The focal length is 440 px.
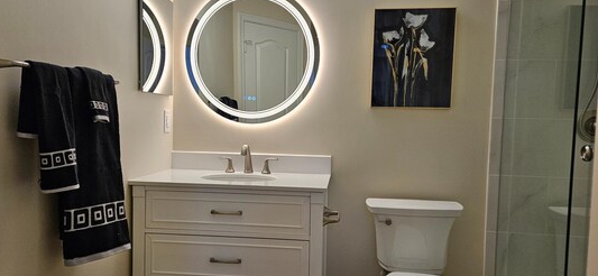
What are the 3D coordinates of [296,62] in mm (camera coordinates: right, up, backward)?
(-13, 410, -2405)

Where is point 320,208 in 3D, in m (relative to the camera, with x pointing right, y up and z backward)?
(0.09, -0.30, -1.88)

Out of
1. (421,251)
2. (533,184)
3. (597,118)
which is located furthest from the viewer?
(421,251)

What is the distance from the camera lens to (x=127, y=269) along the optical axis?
1.96 meters

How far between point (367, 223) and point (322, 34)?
1.04 m

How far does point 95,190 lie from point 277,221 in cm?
74

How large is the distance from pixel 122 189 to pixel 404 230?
50.5 inches

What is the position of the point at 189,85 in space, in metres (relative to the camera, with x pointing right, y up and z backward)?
(-0.61, 0.29, -2.46)

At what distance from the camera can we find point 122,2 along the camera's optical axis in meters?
1.89

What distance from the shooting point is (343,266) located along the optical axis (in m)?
2.42

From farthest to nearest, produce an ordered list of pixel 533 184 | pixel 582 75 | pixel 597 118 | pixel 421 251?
pixel 421 251
pixel 533 184
pixel 582 75
pixel 597 118

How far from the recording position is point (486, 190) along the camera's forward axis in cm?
228

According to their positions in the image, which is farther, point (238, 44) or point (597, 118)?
point (238, 44)

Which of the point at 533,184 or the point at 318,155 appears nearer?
the point at 533,184

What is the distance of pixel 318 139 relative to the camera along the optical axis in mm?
2390

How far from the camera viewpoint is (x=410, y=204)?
7.12 feet

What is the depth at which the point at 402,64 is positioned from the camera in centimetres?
230

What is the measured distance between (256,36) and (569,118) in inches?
61.7

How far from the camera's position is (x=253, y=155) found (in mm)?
2412

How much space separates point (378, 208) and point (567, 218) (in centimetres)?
86

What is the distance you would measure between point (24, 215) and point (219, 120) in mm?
1246

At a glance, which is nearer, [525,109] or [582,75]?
[582,75]

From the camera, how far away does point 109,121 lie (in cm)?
155
